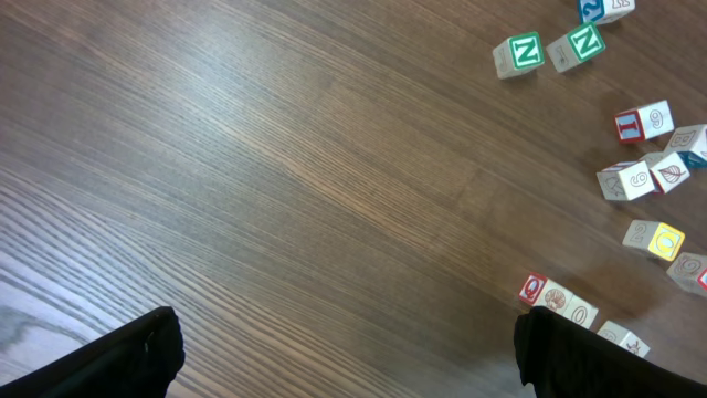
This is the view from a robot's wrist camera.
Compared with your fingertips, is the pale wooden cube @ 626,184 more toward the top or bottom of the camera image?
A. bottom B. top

B

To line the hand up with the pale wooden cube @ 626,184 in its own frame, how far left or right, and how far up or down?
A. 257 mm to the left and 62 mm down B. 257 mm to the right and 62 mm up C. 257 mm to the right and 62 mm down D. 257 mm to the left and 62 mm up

C

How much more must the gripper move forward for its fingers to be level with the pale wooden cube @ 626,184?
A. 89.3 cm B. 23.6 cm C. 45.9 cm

B

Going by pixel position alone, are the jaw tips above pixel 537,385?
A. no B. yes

B

